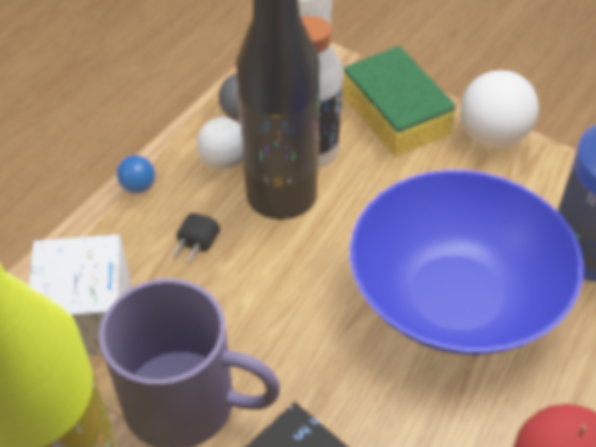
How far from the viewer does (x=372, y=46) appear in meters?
2.10

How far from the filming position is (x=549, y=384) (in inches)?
25.89

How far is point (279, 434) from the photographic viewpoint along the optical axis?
1.793 ft

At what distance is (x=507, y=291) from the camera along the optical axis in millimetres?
704

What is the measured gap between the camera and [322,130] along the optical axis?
761 mm

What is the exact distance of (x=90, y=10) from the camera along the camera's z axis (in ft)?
7.19

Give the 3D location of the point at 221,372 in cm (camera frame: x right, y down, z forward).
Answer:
(-4.9, 9.5, 59.2)

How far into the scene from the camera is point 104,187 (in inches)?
30.87

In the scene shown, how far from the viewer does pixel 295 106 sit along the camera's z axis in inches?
26.22

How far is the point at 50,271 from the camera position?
65.5cm
